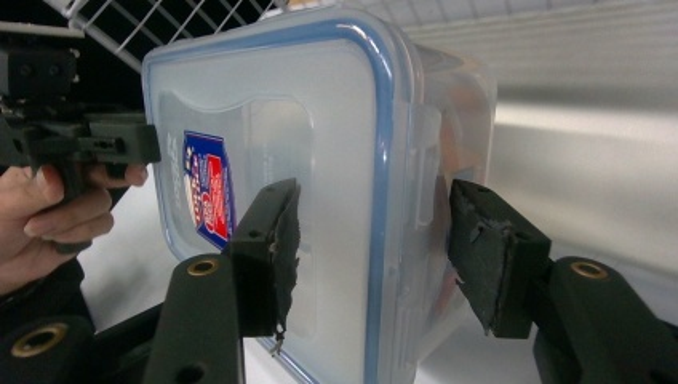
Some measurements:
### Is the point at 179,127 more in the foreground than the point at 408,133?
no

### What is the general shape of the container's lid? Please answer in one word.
Rectangular

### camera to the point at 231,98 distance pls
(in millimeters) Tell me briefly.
Looks like 133 mm.

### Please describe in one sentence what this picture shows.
A pair of black gripper jaws is positioned around a translucent plastic container with a blue-edged lid, while a hand holding a black device is visible at the left, near a white wire rack.

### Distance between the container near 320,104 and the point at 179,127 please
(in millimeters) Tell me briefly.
roughly 129 mm

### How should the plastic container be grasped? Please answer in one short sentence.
Grip it firmly but gently across the lid and base so that it neither slips nor deforms.

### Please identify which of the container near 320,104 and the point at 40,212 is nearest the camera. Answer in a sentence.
The container near 320,104 is closest.

